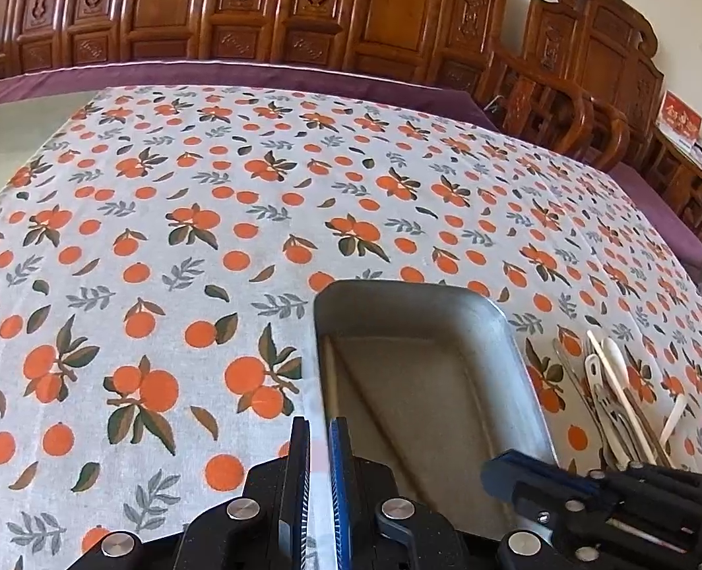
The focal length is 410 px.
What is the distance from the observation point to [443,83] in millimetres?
1188

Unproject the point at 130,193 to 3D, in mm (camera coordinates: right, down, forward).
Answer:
(-204, -92, 336)

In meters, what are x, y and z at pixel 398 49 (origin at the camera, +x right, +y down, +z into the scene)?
(0.158, -0.741, 1.115)

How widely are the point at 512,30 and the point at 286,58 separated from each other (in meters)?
0.78

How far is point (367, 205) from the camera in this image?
1.280ft

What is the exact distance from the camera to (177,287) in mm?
270

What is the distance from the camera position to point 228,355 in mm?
241

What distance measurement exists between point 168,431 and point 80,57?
1362 millimetres

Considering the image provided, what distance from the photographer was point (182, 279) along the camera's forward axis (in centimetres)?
27.6

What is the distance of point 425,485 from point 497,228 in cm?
30.4

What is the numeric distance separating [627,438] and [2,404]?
0.45m

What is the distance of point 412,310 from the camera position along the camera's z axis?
0.840 ft

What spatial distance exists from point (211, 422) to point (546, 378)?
9.70 inches

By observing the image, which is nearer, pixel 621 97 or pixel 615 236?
pixel 615 236

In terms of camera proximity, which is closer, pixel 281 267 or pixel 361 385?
pixel 361 385

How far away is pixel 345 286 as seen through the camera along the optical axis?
23.1 centimetres

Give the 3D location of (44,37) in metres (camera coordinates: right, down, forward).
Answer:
(-0.979, -0.873, 0.869)

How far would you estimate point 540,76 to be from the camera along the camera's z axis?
0.87 metres

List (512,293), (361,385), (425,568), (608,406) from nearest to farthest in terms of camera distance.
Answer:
(425,568), (361,385), (608,406), (512,293)

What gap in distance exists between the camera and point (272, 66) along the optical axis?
1.02 metres

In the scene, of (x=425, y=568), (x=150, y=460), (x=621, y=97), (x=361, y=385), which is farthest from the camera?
(x=621, y=97)

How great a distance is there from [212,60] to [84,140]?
0.77m

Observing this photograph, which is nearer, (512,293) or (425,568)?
(425,568)
